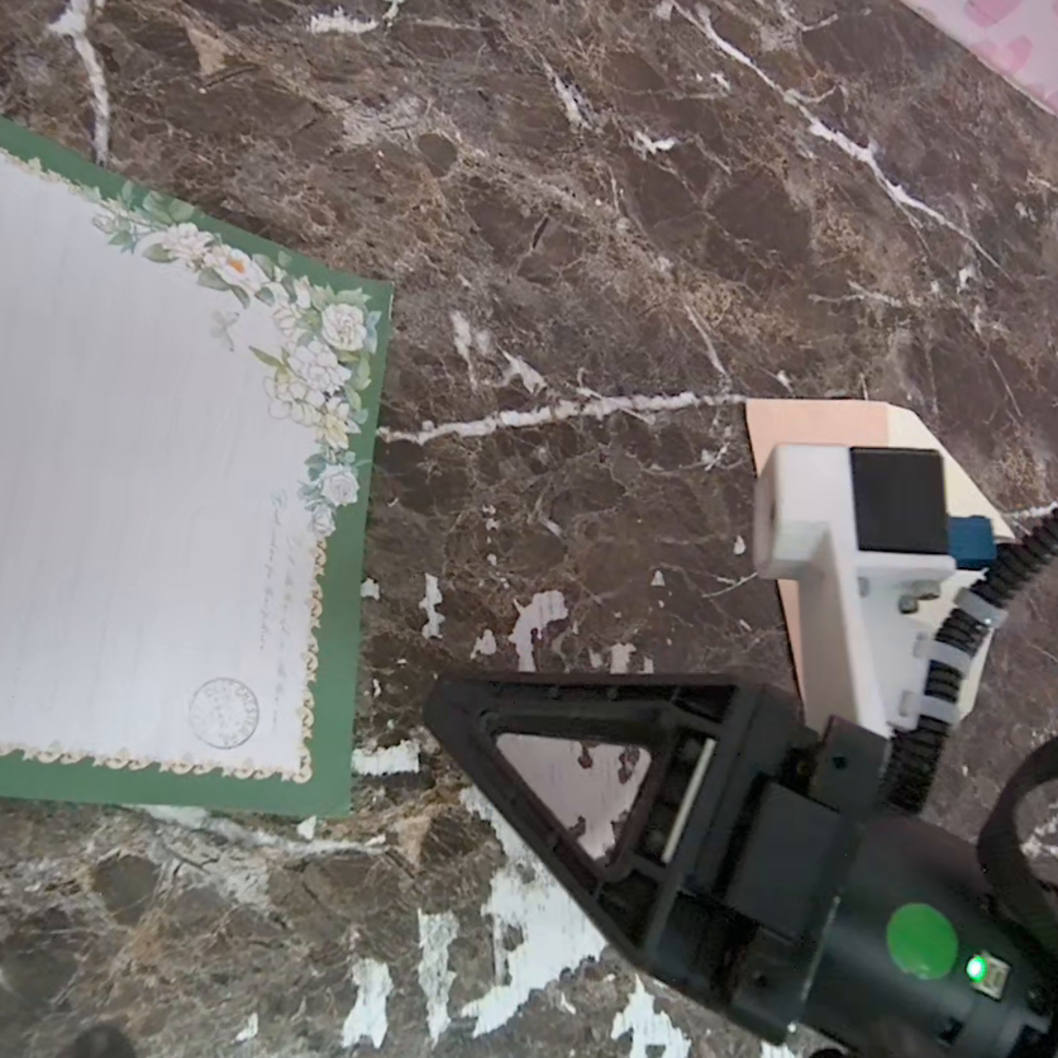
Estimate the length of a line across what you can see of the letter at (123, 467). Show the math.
Real size ≈ 16.8 cm
Edge pixels: (95, 802), (147, 192)
Apparent size = √((147 - 95)² + (802 - 192)²) = 612 px
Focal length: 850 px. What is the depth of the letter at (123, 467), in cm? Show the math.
Distance = focal length · real size / apparent size = 850 · 16.8 / 612 = 23.3 cm
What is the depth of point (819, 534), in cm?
22.9
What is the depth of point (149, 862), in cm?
23.1
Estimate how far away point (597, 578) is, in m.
0.329
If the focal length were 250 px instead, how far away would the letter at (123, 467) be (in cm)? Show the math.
Distance = focal length · real size / apparent size = 250 · 16.8 / 612 = 6.9 cm
